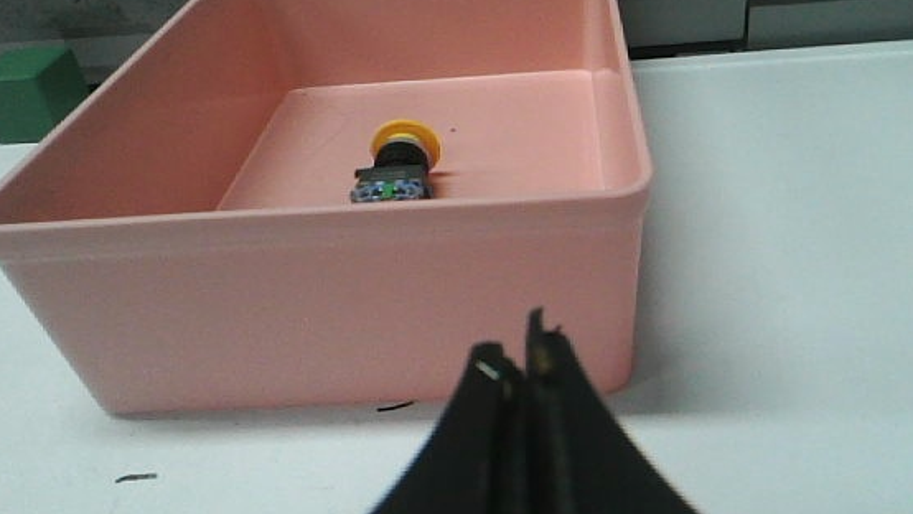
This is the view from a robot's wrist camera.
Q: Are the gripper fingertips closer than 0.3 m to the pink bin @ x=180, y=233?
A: Yep
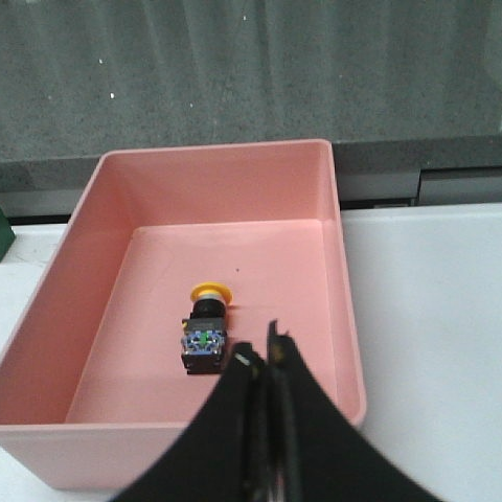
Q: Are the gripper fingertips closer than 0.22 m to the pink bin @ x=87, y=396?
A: Nope
